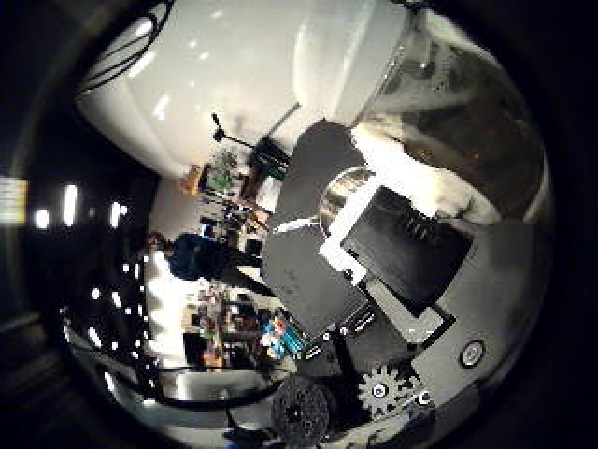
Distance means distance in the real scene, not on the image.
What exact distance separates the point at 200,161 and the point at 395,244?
2.543 metres

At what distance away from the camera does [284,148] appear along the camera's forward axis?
1.090m

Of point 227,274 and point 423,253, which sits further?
point 227,274

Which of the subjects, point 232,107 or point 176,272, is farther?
point 176,272

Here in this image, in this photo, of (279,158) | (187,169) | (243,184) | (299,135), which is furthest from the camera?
(187,169)

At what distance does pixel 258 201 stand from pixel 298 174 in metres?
0.758

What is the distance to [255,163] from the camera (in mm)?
1302

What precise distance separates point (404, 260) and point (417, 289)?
2.44 inches

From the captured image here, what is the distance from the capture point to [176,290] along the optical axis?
14.519 ft

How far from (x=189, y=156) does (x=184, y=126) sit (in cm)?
94.5

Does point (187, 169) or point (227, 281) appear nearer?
point (227, 281)

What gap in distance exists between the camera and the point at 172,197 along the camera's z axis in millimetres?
4532

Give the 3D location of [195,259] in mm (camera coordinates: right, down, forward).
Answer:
(-997, 374, 1207)

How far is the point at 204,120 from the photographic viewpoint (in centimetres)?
86.2

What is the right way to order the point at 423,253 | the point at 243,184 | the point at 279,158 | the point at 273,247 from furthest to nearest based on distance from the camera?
the point at 243,184 → the point at 279,158 → the point at 273,247 → the point at 423,253

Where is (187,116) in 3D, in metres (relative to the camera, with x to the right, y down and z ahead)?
(-0.892, -0.867, 0.806)

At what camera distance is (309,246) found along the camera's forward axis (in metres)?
0.483

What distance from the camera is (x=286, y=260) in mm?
565

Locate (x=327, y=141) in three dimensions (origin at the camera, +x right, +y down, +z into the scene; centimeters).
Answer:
(14.2, -35.2, 56.4)

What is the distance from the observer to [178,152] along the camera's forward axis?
160.6 cm

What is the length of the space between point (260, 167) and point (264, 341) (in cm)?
190.0

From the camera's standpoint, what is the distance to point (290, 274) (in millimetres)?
521

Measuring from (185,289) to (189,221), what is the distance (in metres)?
2.870
